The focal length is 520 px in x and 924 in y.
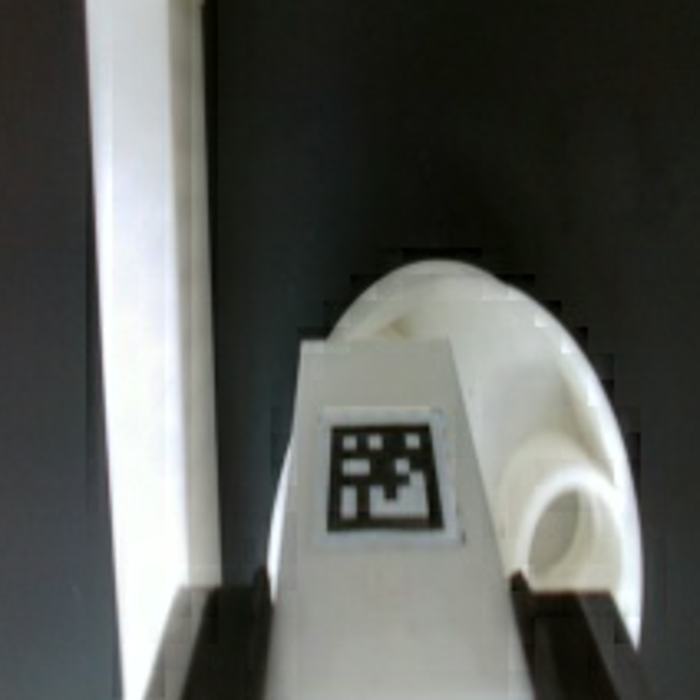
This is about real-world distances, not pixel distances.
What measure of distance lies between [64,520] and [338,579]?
5.42 inches

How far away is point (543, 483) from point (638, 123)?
0.070 m

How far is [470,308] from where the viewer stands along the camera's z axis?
0.150 m

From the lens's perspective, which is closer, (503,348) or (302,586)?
(302,586)

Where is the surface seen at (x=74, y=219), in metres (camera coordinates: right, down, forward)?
(-0.088, -0.023, 0.168)

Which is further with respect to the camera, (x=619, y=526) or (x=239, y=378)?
(x=239, y=378)

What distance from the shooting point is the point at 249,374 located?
0.172 metres

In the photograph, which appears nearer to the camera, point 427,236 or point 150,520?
point 150,520

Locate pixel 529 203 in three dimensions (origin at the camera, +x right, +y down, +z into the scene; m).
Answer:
(0.057, -0.026, 0.164)

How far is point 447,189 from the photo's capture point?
0.539 ft

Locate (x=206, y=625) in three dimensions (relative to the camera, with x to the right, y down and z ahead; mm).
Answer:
(-21, 23, 78)

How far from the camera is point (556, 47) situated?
0.159 meters

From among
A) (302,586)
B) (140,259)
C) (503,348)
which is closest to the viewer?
(302,586)

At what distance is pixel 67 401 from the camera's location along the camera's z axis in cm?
17.4

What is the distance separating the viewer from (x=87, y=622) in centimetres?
18.2

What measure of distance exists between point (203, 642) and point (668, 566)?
162 millimetres

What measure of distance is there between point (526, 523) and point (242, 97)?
0.370 ft

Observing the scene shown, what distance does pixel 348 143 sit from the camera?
0.537ft

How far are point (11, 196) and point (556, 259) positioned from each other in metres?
0.174

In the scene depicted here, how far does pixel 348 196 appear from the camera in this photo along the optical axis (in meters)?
0.165

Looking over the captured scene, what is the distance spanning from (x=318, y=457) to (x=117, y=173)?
78mm

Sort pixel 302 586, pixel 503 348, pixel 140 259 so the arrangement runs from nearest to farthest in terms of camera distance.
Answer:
pixel 302 586
pixel 140 259
pixel 503 348

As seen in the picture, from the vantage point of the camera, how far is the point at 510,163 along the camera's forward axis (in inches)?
6.41
